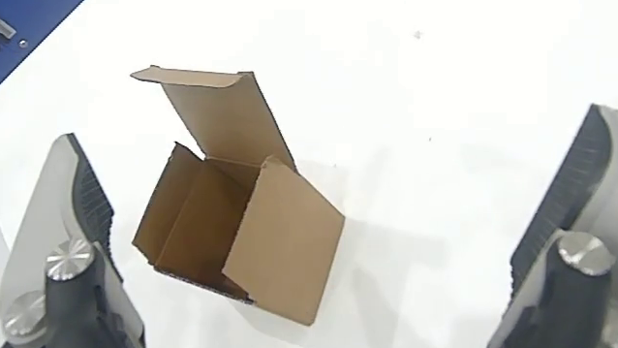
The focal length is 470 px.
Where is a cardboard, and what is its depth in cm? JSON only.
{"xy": [239, 239], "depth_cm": 25.3}
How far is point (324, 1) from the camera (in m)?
0.487
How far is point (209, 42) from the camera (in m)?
0.527
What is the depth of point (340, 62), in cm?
43.2
